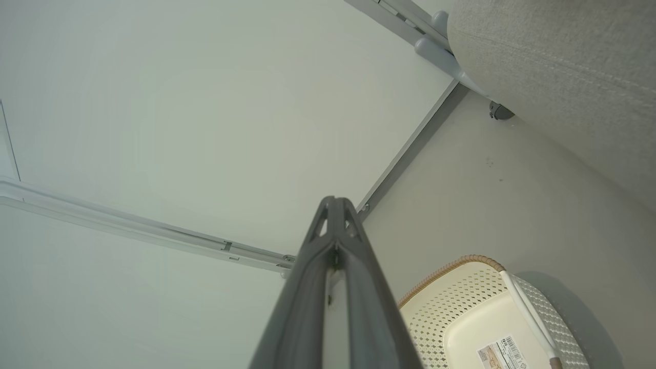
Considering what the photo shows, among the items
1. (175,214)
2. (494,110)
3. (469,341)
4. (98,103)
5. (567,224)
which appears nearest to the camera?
(567,224)

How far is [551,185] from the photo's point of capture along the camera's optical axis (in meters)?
0.47

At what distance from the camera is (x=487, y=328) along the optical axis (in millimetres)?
486

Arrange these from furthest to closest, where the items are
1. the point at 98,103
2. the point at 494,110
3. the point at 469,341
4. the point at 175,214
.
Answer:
the point at 175,214 > the point at 98,103 > the point at 494,110 > the point at 469,341

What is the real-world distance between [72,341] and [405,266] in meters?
0.97

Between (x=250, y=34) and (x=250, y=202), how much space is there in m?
0.57

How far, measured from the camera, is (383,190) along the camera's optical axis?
1.02m

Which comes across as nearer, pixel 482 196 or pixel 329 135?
pixel 482 196

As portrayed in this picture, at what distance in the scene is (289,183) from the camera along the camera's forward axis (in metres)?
0.92

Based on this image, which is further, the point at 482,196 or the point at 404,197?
the point at 404,197

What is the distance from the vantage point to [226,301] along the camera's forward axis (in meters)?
0.87

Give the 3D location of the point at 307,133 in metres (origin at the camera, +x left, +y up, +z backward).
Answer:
(0.063, 0.160, -0.806)

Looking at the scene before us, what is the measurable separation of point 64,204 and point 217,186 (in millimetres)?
548

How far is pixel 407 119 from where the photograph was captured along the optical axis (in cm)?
79.2

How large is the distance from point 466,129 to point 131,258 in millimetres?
1151

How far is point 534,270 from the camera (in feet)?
1.48

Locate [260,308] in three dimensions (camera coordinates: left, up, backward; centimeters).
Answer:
(24.3, -45.6, -91.1)

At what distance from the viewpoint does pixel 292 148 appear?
83.4 cm

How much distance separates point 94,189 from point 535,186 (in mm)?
1318

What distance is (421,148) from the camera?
34.91 inches

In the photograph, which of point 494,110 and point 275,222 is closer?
point 494,110

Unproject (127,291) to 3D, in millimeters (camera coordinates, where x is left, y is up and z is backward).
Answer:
(629, -339, -772)

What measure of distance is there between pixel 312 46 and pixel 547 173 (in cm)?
60.8
